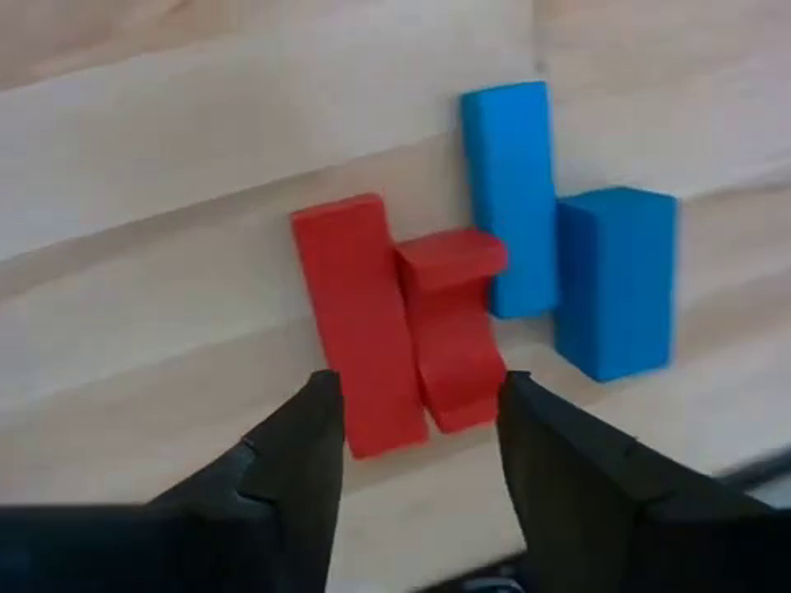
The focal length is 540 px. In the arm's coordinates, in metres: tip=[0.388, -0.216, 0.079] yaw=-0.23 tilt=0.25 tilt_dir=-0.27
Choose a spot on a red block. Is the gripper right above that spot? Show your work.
Red block: pixel (345, 246)
Going straight down, the gripper lands at: (353, 289)
Error right in the image ~ -0.001 m
Error up in the image ~ 0.014 m
Image right, in the arm's axes = (cos(yaw), sin(yaw)) = (cos(-0.23), sin(-0.23)) = (0.974, -0.228)
Image up, in the arm's axes = (-sin(yaw), cos(yaw)) = (0.228, 0.974)
Move = error right * image right + error up * image up = -0.001 * (0.974, -0.228) + 0.014 * (0.228, 0.974) = (0.002, 0.014) m
Goal = tip + move = (0.388, -0.216) + (0.002, 0.014) = (0.390, -0.202) m
Distance to move = sqrt(0.002**2 + 0.014**2) = 0.014 m
Lined up (within 0.02 m)? 0.014 < 0.02, so yes
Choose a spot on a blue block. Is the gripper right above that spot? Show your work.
Blue block: pixel (503, 109)
Going straight down, the gripper lands at: (353, 289)
Error right in the image ~ 0.048 m
Error up in the image ~ 0.054 m
Image right, in the arm's axes = (cos(yaw), sin(yaw)) = (cos(-0.23), sin(-0.23)) = (0.974, -0.228)
Image up, in the arm's axes = (-sin(yaw), cos(yaw)) = (0.228, 0.974)
Move = error right * image right + error up * image up = 0.048 * (0.974, -0.228) + 0.054 * (0.228, 0.974) = (0.059, 0.042) m
Goal = tip + move = (0.388, -0.216) + (0.059, 0.042) = (0.447, -0.174) m
Distance to move = sqrt(0.059**2 + 0.042**2) = 0.072 m
Lined up (within 0.02 m)? 0.072 >= 0.02, so no
